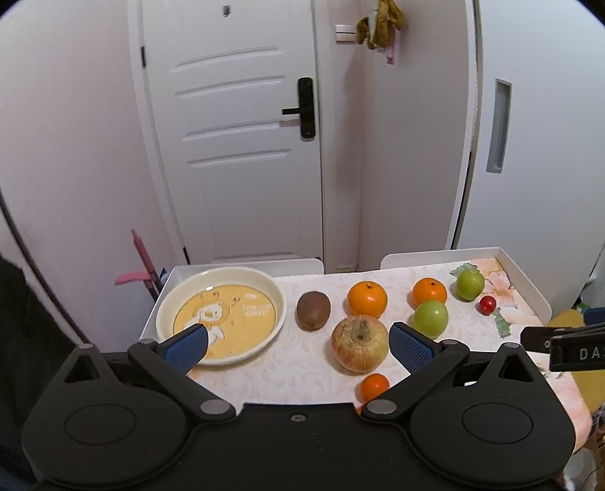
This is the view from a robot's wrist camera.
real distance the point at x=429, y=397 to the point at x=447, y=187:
0.587 m
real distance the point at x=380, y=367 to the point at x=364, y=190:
1.073 m
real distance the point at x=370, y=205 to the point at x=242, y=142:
0.642 m
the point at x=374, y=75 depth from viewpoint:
0.847 m
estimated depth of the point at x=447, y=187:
0.534 m
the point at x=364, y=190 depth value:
1.286 m
